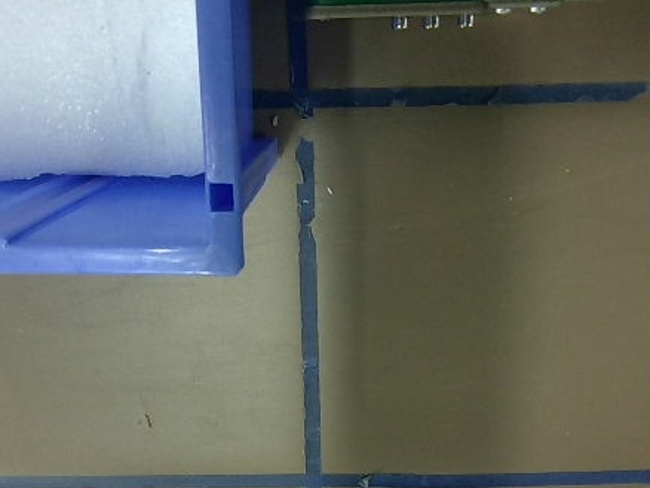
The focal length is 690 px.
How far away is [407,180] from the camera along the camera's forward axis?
37.8cm

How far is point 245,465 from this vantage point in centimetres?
43.4

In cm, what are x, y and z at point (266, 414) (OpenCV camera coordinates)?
(-3.6, 10.6, 42.3)

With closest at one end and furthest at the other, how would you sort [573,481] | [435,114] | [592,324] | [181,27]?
[181,27] < [435,114] < [592,324] < [573,481]

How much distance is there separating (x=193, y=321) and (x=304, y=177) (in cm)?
11.0

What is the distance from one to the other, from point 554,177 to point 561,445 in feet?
0.56

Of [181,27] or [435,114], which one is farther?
[435,114]

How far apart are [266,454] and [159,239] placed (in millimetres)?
212

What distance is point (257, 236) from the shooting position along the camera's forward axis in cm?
39.1

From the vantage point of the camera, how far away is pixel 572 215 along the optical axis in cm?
37.9

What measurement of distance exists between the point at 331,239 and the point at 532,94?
5.23 inches

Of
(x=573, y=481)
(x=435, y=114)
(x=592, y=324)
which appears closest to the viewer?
(x=435, y=114)

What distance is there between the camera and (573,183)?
1.226ft

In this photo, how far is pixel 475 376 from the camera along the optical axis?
41.0 centimetres

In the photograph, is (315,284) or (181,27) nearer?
(181,27)

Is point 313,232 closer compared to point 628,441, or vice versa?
point 313,232

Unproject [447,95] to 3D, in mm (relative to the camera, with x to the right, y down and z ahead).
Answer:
(65, -78, 364)

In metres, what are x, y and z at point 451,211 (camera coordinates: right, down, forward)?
(0.071, -0.018, 0.382)

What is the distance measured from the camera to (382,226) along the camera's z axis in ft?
1.27

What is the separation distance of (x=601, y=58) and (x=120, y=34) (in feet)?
0.80

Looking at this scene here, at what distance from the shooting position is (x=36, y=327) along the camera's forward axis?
413 mm

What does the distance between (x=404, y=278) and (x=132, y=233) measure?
171mm

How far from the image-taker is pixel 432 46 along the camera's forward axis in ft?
1.17
